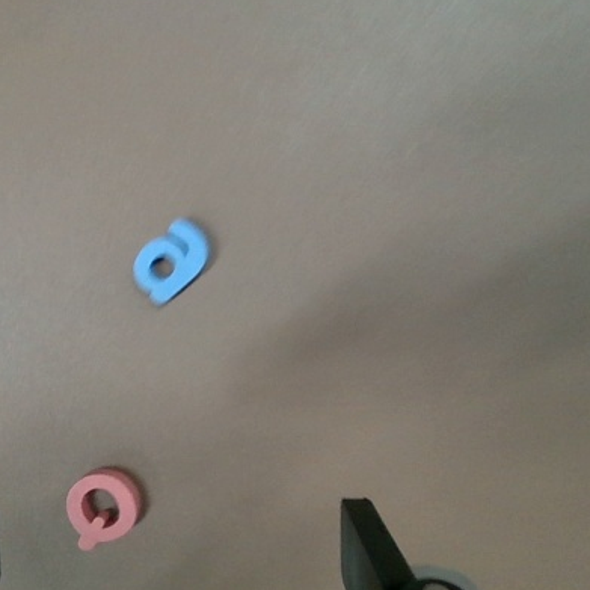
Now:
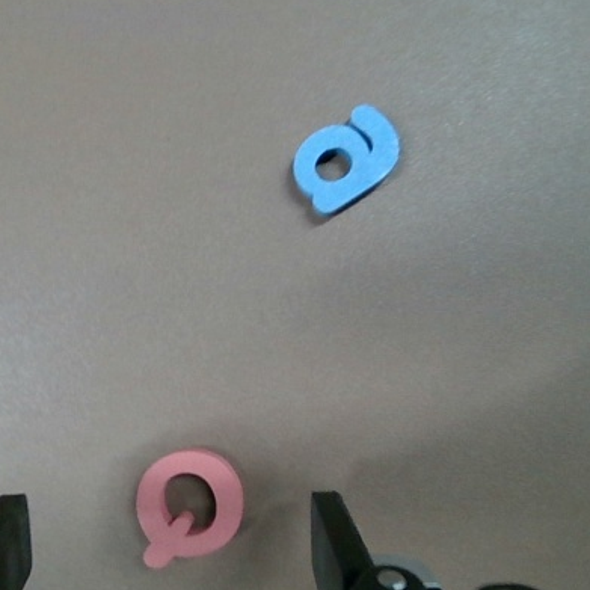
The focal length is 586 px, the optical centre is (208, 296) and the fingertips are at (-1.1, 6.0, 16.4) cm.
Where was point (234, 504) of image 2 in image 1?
[131, 505]
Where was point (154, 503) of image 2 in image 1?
[78, 509]
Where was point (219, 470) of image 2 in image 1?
[119, 483]
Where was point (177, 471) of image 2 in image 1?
[91, 487]
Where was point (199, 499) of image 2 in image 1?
[107, 504]
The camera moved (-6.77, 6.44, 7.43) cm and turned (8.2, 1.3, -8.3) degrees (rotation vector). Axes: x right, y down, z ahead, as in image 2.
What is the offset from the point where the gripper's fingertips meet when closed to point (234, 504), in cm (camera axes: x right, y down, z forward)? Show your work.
Match in image 1: (131, 505)
Lens distortion: small
With the camera's turn undone = (131, 505) rotated by (-8.2, -1.3, 8.3) degrees = (74, 590)
Parallax in x = 74 - 234 = -160 px
Pixels from centre = 74 - 208 = -134 px
Depth = (focal length · move right - pixels from centre · move ahead) / parallax = (586 · (-6.77) - (-134) · 7.43) / (-160) = (-3967.22 - (-995.62)) / (-160) = -2971.6 / (-160) = 18.6 cm
Right of the camera = (x - centre x) · depth / focal length = (234 - 208) · 18.6 / 586 = 0.8 cm
Down from the camera = (y - centre y) · depth / focal length = (504 - 296) · 18.6 / 586 = 6.6 cm
From the fingertips = (right, down, depth) - fingertips = (0.8, 6.6, 18.6) - (-1.1, 6.0, 16.4) = (1.9, 0.6, 2.2) cm
Would the fingertips close on that exact spot? no
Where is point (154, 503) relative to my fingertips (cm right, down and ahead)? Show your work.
Match in image 1: (78, 509)
Lens distortion: small
With the camera's turn undone = (78, 509) rotated by (-8.2, -1.3, 8.3) degrees = (17, 587)
Parallax in x = 17 - 154 = -137 px
Pixels from centre = 17 - 208 = -191 px
Depth = (focal length · move right - pixels from centre · move ahead) / parallax = (586 · (-6.77) - (-191) · 7.43) / (-137) = (-3967.22 - (-1419.13)) / (-137) = -2548.09 / (-137) = 18.6 cm
Right of the camera = (x - centre x) · depth / focal length = (154 - 208) · 18.6 / 586 = -1.7 cm
Down from the camera = (y - centre y) · depth / focal length = (503 - 296) · 18.6 / 586 = 6.6 cm
From the fingertips = (right, down, depth) - fingertips = (-1.7, 6.6, 18.6) - (-1.1, 6.0, 16.4) = (-0.6, 0.6, 2.2) cm
Would the fingertips close on that exact spot? no
